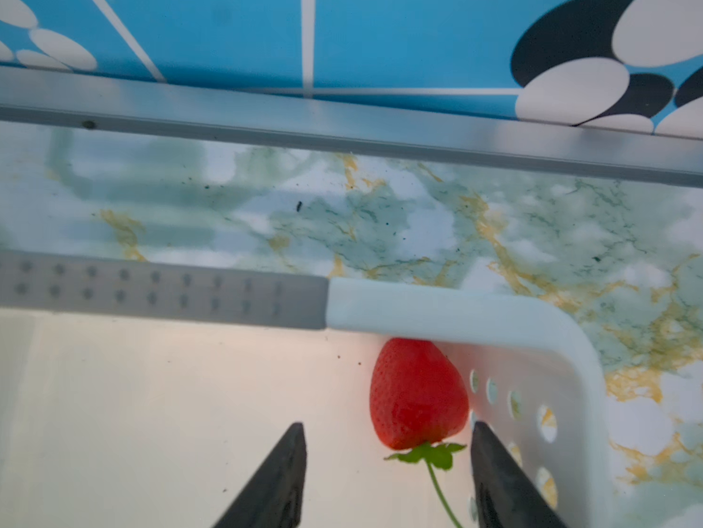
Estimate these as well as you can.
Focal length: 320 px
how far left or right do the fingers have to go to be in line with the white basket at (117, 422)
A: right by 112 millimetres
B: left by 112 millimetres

B: left by 112 millimetres

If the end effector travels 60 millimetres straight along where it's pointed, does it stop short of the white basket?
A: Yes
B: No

B: No

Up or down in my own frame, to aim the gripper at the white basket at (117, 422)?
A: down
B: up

A: down

